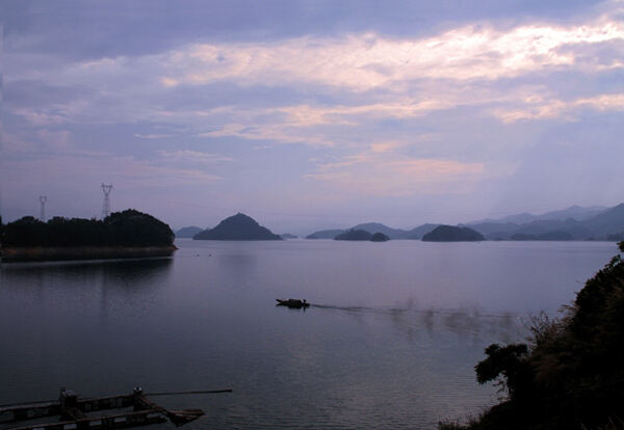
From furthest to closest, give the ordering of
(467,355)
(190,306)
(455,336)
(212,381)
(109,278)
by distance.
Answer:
(109,278), (190,306), (455,336), (467,355), (212,381)

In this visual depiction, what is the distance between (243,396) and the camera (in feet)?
75.2

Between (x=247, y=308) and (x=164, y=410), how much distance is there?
30.6 meters

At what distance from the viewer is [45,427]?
17.6 metres

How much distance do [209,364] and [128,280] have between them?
51.4 m

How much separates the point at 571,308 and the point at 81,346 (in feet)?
96.3

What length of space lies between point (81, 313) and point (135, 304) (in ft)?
21.5

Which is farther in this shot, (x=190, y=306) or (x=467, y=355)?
(x=190, y=306)

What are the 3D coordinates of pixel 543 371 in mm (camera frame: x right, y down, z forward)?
(6474, 4379, 13797)

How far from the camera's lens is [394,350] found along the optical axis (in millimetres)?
32438

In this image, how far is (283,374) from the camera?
26375 mm

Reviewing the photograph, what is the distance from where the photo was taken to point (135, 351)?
31203 mm

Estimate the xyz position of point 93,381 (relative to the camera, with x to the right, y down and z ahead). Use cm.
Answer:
(-1098, 837, 2473)

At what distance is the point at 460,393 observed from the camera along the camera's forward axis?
2398cm

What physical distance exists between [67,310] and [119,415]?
33.3 meters

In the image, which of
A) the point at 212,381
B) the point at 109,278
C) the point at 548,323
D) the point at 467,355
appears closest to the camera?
the point at 548,323

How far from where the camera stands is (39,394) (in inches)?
886

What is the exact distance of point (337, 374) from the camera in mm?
26547

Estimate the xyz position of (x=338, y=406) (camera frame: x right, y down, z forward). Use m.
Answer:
(1.18, 8.54, 21.94)

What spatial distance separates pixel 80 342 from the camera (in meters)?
33.8

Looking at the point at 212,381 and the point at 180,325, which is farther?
the point at 180,325

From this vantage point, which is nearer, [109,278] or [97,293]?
[97,293]

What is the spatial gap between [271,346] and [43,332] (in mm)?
17461
